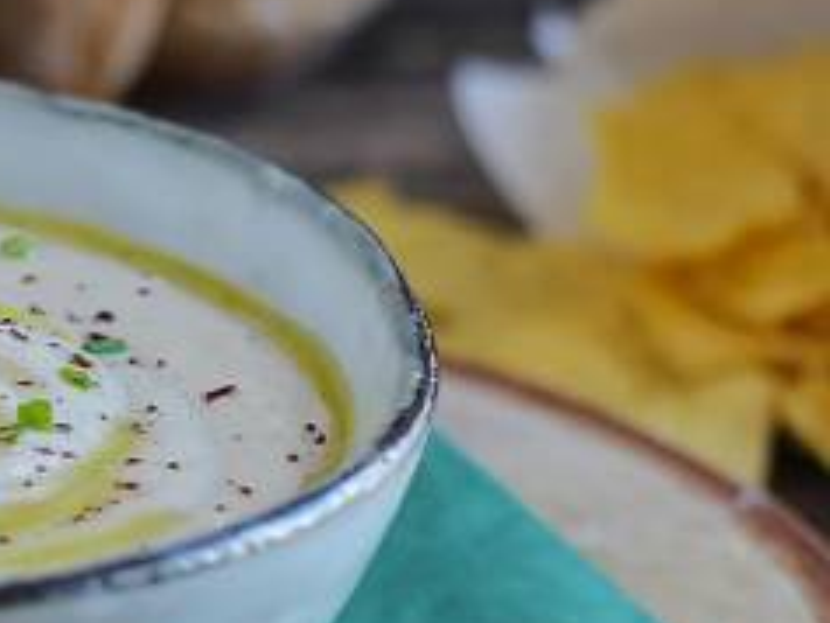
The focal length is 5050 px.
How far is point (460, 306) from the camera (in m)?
0.741
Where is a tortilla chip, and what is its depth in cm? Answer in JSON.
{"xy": [586, 330], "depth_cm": 73.2}
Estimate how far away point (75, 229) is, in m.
0.618
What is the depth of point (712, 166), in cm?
74.5
